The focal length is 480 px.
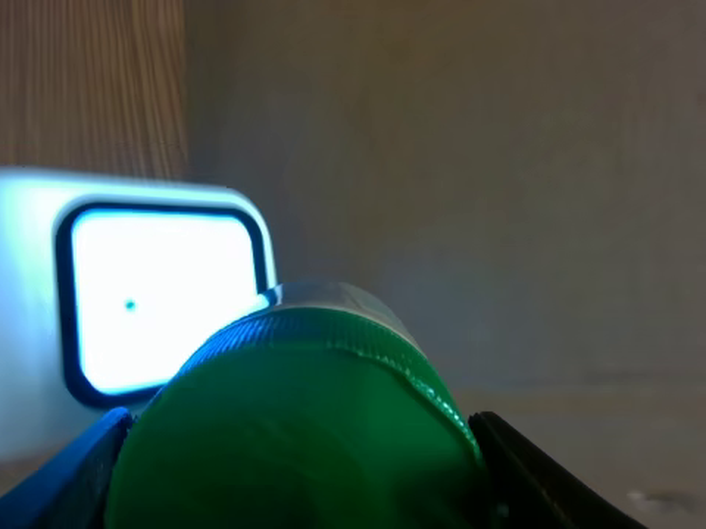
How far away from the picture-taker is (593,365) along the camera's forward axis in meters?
0.196

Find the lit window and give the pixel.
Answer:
(152,300)

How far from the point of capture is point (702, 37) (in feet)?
0.643

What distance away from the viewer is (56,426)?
0.452ft

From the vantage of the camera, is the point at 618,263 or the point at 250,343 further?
the point at 618,263

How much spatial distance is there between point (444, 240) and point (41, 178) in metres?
0.168

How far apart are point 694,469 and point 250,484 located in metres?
0.178

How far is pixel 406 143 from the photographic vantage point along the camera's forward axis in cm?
24.8

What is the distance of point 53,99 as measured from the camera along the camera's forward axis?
8.60 inches

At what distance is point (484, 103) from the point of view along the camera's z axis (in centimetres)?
23.3

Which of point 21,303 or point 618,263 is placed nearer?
point 21,303

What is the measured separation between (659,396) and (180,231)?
0.189m

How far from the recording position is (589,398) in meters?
0.195

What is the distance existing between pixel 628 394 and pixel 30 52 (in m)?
0.298

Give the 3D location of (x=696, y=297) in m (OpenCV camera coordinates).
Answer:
(0.126, 0.012, 0.185)

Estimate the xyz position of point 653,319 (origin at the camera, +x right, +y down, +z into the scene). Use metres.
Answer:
(0.114, 0.021, 0.189)

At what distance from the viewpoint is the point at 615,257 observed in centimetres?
19.8

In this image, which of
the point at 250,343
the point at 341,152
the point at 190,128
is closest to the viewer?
the point at 250,343
